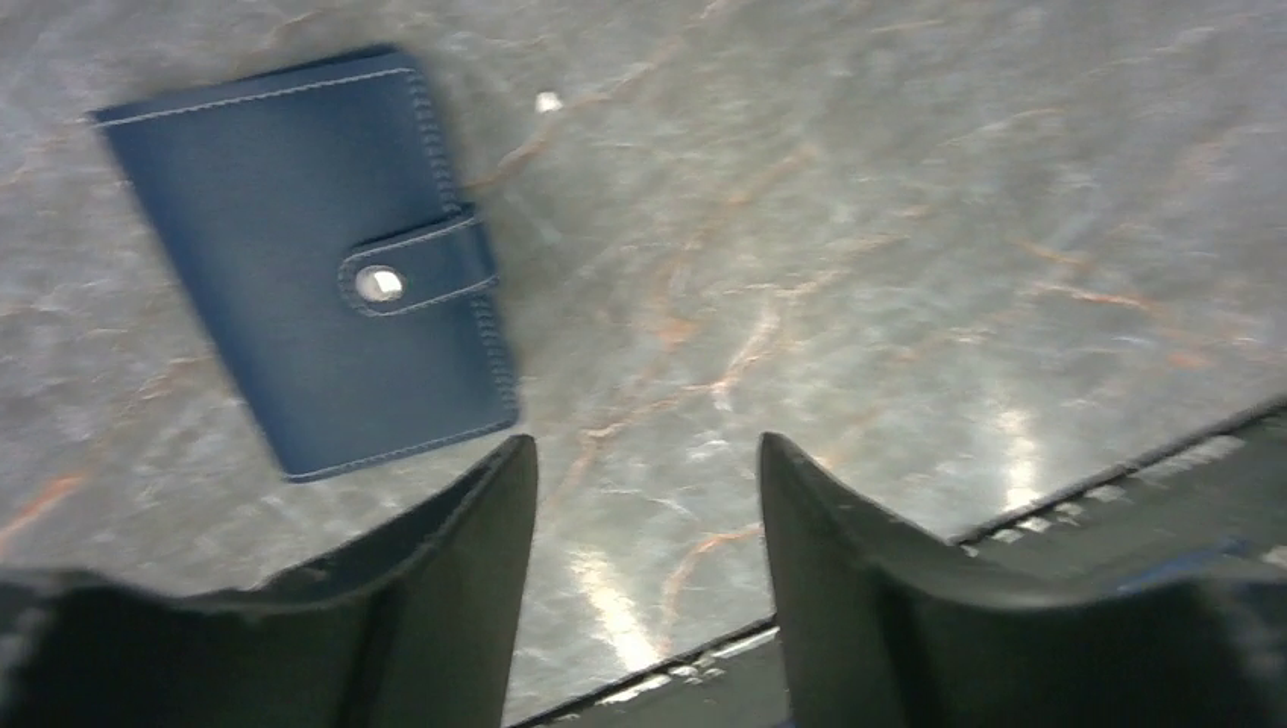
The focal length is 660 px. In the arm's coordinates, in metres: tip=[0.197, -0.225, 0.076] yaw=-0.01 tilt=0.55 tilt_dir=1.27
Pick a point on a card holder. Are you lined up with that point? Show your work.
Card holder: at (283, 163)
Going straight down, the gripper lands at: (610, 350)
Error right in the image ≈ -0.082 m
Error up in the image ≈ 0.061 m
Image right, in the arm's axes = (cos(yaw), sin(yaw)) = (cos(-0.01), sin(-0.01)) = (1.000, -0.010)
Image up, in the arm's axes = (-sin(yaw), cos(yaw)) = (0.010, 1.000)
Move = error right * image right + error up * image up = -0.082 * (1.000, -0.010) + 0.061 * (0.010, 1.000) = (-0.081, 0.062) m
New position = tip + move = (0.197, -0.225) + (-0.081, 0.062) = (0.116, -0.163) m
Length of the move = sqrt((-0.081)^2 + 0.062^2) = 0.102 m
Lined up (within 0.02 m)? 0.102 >= 0.02, so no
